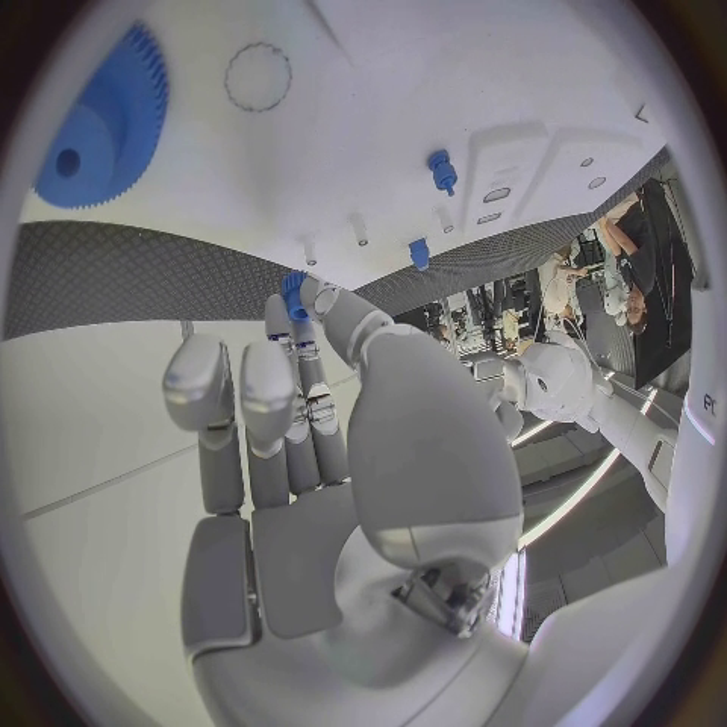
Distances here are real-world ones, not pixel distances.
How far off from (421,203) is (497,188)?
0.216 feet

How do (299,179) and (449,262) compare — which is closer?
(299,179)

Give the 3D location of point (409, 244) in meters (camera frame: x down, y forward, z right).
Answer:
(-0.104, 0.205, 0.058)

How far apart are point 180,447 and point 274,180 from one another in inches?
39.76

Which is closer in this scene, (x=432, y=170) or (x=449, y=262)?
(x=432, y=170)

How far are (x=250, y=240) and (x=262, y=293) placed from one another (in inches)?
4.27

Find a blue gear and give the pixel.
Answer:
[102, 120]

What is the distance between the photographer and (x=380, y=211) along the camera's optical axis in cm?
14.0

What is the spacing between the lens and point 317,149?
77mm

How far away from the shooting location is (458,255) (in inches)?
10.97

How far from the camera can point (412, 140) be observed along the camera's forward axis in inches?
3.19

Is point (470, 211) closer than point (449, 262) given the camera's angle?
Yes

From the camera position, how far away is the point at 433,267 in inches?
12.17

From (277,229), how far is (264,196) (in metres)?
0.032

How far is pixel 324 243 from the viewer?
163 millimetres

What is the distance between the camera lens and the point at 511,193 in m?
0.124

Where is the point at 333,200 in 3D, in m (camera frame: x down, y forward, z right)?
(-0.084, 0.116, -0.015)

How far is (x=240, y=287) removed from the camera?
19.1 centimetres
